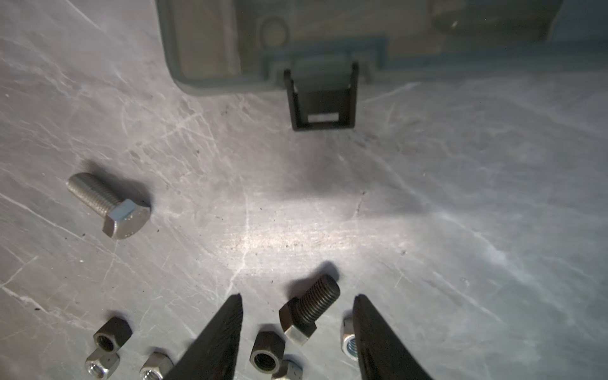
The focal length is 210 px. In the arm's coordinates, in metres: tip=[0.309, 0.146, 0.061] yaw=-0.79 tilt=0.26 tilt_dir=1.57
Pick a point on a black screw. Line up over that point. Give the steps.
Black screw: pixel (309, 313)
Going straight down, the gripper lands at: (308, 245)
Error right in the image ≈ 0.004 m
Error up in the image ≈ -0.036 m
Image right, in the arm's axes = (cos(yaw), sin(yaw)) = (cos(-0.79), sin(-0.79)) = (0.704, -0.710)
Image up, in the arm's axes = (-sin(yaw), cos(yaw)) = (0.710, 0.704)
Move = error right · image right + error up · image up = 0.004 · (0.704, -0.710) + (-0.036) · (0.710, 0.704) = (-0.023, -0.028) m
Goal = tip + move = (0.309, 0.146) + (-0.023, -0.028) = (0.286, 0.118) m
Length of the move = √((-0.023)² + (-0.028)²) = 0.036 m
Lined up already (within 0.02 m)? 0.036 ≥ 0.02, so no
